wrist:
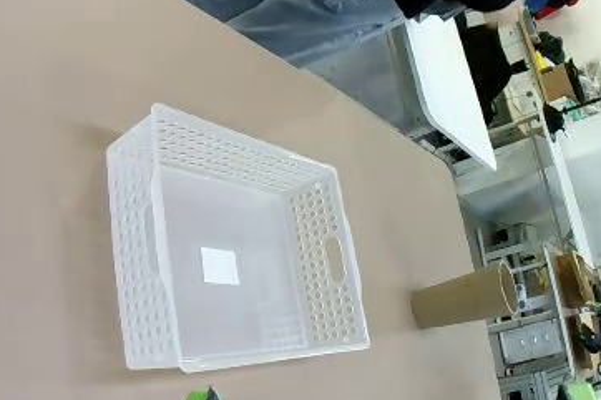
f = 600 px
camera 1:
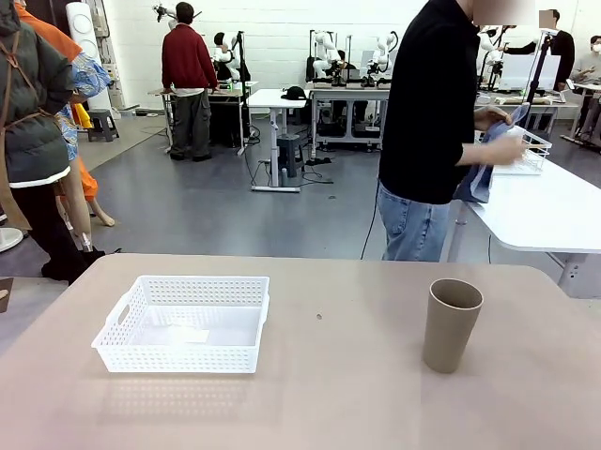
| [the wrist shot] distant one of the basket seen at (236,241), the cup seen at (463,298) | The cup. |
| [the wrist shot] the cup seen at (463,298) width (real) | 2.9 inches. |
